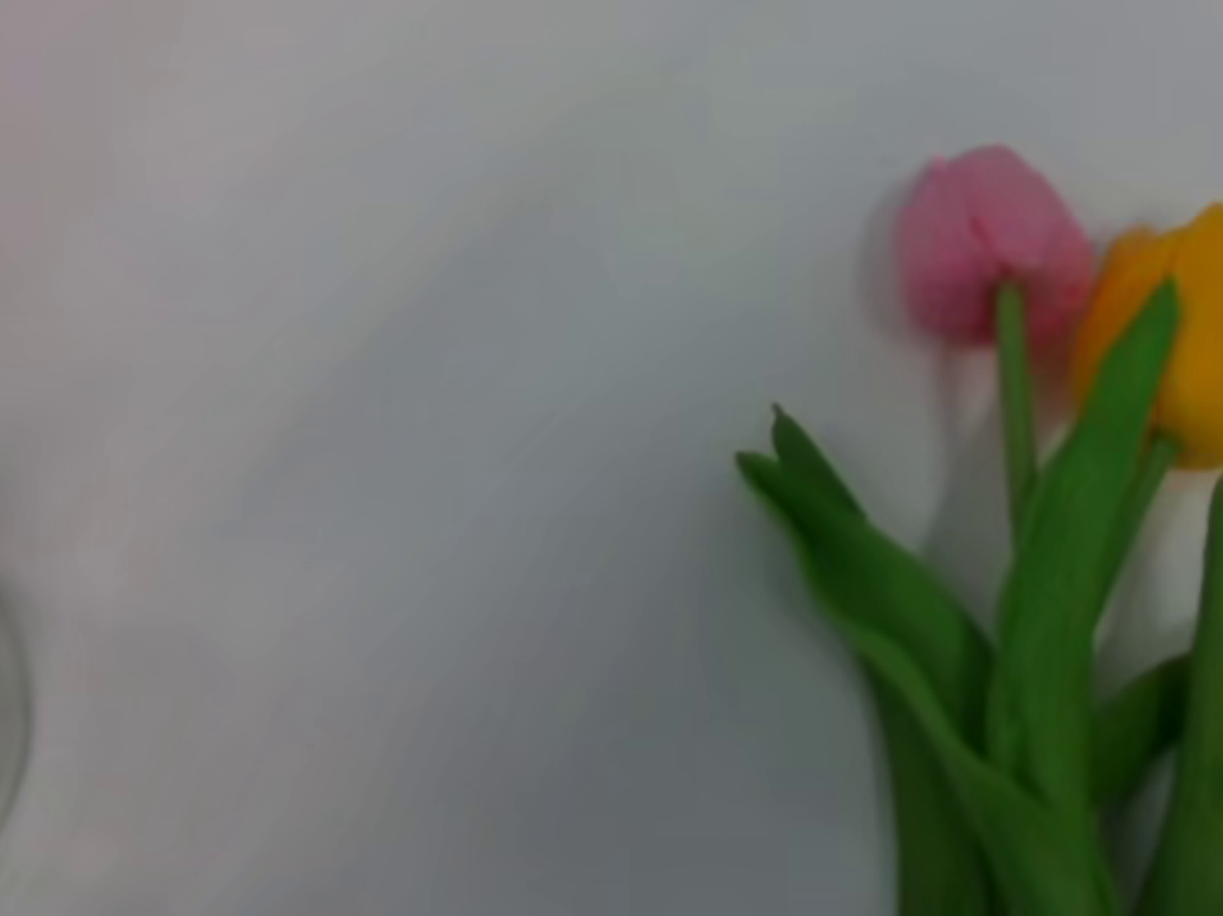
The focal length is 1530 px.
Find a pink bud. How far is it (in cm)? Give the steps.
Pixel: (983, 225)
Endpoints: (896, 251), (1083, 237)
Apparent size = sqrt((1083 - 896)^2 + (251 - 237)^2) = 188 px
Physical size ≈ 3.3 cm
Depth = focal length * physical size / apparent size = 1530 * 3.3 / 188 = 26.9 cm
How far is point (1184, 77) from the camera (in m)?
0.305
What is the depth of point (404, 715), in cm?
26.4
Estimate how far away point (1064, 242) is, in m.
0.267
